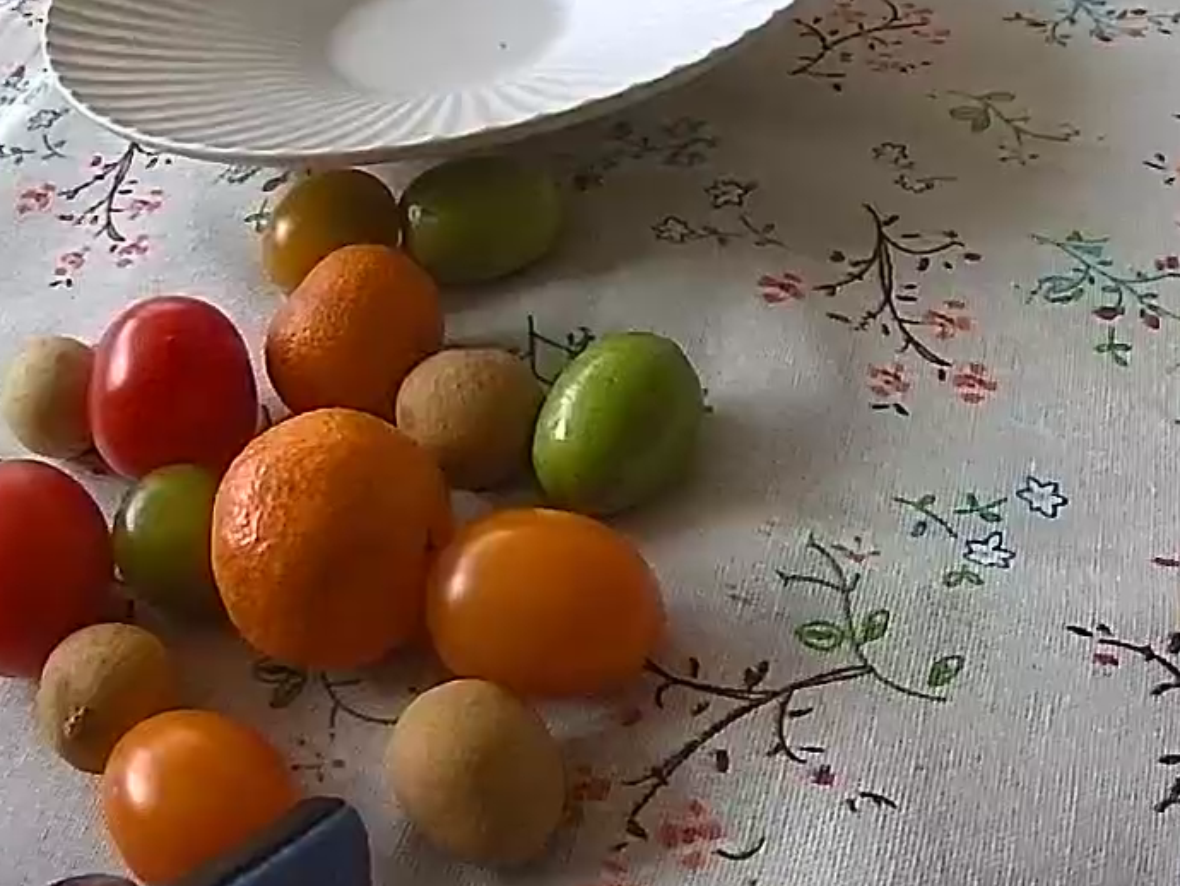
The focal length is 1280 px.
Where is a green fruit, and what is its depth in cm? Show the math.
Position in the image: (614, 433)
Endpoints: (542, 408), (697, 439)
Apparent size = √((697 - 542)² + (439 - 408)²) = 158 px
True size ≈ 2.8 cm
Distance from the camera = focal length · true size / apparent size = 1280 · 2.8 / 158 = 22.7 cm
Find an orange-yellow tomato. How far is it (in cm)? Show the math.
Position in the image: (548, 602)
Endpoints: (428, 602), (660, 602)
Apparent size = 660 - 428 = 232 px
True size ≈ 3.6 cm
Distance from the camera = focal length · true size / apparent size = 1280 · 3.6 / 232 = 19.9 cm
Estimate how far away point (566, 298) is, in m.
0.264
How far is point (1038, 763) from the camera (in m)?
0.200
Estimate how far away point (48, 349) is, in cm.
22.2
